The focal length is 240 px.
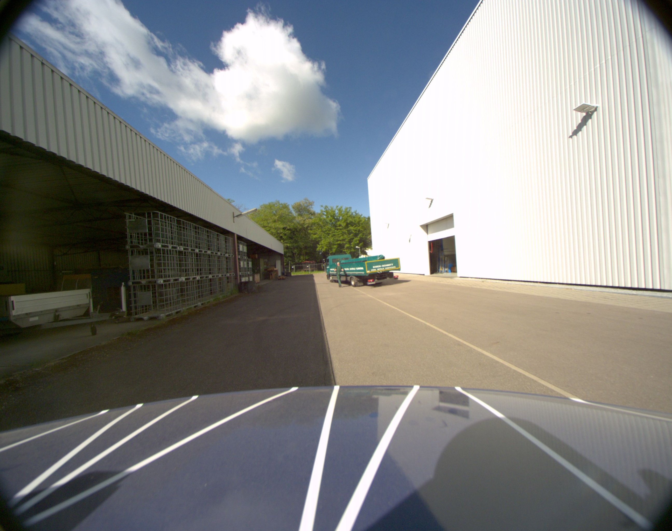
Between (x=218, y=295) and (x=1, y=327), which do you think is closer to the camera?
(x=1, y=327)

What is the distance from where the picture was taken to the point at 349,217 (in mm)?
52381

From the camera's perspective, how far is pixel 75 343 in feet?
19.1

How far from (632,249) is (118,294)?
17.2 meters

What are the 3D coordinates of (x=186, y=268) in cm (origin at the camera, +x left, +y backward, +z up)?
(618, -967, -2)

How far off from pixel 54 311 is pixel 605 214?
1593 centimetres

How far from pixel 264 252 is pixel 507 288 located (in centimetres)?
3708

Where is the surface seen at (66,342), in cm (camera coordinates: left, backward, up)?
(685, -597, -188)

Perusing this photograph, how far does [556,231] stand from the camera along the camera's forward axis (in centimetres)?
918

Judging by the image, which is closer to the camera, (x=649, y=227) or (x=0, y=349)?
(x=0, y=349)

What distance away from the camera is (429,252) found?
23.3m

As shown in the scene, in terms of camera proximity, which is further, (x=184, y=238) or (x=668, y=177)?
(x=184, y=238)

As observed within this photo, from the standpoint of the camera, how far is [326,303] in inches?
407

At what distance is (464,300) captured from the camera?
29.2 ft

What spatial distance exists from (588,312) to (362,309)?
615cm

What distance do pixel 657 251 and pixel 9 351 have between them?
16567mm

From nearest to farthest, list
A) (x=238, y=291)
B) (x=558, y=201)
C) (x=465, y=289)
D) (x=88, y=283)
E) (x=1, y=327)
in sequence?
(x=1, y=327)
(x=88, y=283)
(x=558, y=201)
(x=465, y=289)
(x=238, y=291)

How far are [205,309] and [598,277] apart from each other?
1465 cm

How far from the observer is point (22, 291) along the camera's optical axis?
13.0 meters

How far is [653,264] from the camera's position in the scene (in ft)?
21.7

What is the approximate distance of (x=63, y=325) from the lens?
238 inches

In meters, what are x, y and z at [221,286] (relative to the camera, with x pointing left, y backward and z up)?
(6.46, -13.14, -1.02)

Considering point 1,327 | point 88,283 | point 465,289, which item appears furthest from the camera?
point 465,289
